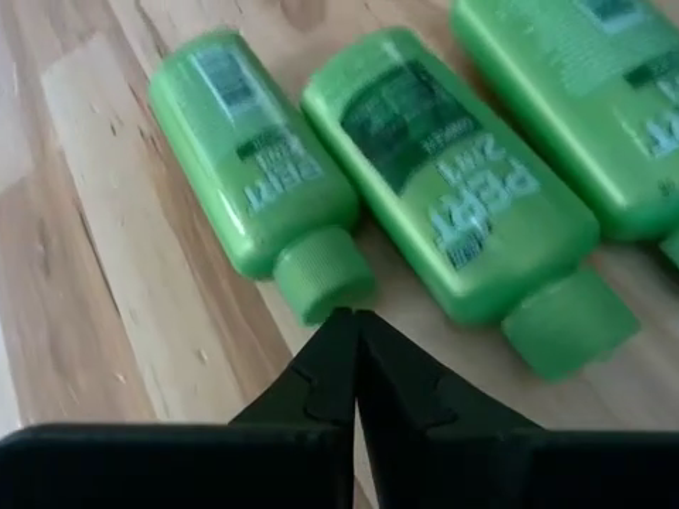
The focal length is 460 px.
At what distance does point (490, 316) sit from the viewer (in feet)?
0.320

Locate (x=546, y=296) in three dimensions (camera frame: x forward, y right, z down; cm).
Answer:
(9.3, 4.1, 0.8)

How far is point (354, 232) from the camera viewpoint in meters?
0.133

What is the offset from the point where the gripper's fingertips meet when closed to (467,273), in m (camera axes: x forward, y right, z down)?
(-0.013, 0.023, -0.016)

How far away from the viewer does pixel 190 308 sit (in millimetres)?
136

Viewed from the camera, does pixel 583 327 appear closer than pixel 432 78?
Yes

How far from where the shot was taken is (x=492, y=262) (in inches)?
3.75

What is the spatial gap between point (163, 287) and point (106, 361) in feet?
0.093

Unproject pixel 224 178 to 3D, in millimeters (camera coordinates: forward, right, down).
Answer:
(119, -31, -20)

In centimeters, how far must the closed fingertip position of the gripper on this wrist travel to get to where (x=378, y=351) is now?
2.9

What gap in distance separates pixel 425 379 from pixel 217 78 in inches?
4.11

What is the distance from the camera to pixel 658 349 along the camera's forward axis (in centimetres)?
10.6

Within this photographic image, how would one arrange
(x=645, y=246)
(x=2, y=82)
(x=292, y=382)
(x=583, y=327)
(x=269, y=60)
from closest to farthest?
(x=292, y=382)
(x=583, y=327)
(x=645, y=246)
(x=269, y=60)
(x=2, y=82)

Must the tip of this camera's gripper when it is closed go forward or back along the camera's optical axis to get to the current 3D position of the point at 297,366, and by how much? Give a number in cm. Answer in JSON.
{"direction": "back", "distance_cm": 3.5}

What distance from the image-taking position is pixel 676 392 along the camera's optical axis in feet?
0.334

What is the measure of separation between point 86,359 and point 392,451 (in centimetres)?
11.1

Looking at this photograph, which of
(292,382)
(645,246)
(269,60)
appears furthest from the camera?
(269,60)

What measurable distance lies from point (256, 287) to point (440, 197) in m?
0.060

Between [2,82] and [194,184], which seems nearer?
[194,184]

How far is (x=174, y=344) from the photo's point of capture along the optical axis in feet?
0.438

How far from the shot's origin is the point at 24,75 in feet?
0.650

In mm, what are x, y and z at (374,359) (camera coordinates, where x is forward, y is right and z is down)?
(80, 6, 18)

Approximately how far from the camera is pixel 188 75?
0.438 ft

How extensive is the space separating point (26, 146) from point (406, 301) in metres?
0.169

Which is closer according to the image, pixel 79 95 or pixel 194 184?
pixel 194 184

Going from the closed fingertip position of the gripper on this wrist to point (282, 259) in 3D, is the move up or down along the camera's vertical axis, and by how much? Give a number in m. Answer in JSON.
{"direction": "up", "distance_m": 0.019}

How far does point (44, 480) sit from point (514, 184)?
0.095 metres
